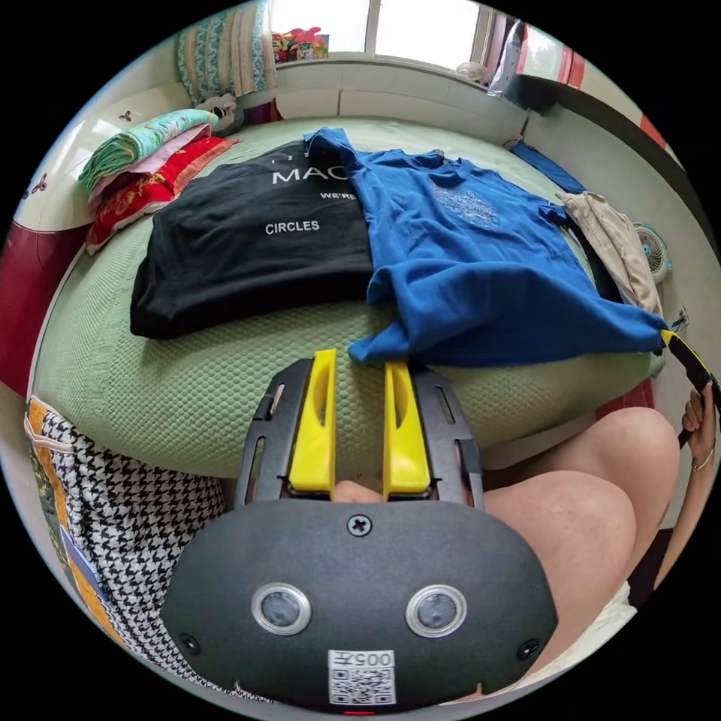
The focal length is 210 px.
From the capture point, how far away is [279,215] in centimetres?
19.0

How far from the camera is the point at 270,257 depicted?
18.3cm

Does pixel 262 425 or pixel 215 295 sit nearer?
pixel 262 425

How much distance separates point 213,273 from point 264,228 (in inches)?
2.82

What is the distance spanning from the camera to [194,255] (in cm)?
16.7

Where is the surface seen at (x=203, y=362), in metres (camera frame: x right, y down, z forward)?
(-0.157, -0.004, 0.172)

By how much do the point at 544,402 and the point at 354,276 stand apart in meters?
0.264

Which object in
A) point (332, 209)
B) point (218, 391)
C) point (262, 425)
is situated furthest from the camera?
point (332, 209)

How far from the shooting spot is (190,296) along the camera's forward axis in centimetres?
16.2

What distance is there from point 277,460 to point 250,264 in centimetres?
19.2

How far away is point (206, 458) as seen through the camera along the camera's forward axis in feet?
0.553

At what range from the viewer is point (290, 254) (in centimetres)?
18.7

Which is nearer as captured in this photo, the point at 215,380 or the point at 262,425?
the point at 262,425

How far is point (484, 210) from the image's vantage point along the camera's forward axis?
0.899 ft

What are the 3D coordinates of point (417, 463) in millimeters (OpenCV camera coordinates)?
(19, 35, 70)

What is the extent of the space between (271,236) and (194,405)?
18.8 cm

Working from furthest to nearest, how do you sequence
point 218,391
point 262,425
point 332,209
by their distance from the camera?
point 332,209
point 218,391
point 262,425

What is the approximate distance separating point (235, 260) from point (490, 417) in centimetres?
30.6

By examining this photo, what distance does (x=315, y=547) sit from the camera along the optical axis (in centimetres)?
4.1

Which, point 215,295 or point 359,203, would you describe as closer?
point 215,295

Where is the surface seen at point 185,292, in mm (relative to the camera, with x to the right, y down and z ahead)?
(-180, -74, 161)

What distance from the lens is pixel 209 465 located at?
6.83 inches

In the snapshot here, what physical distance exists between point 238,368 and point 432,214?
0.318m
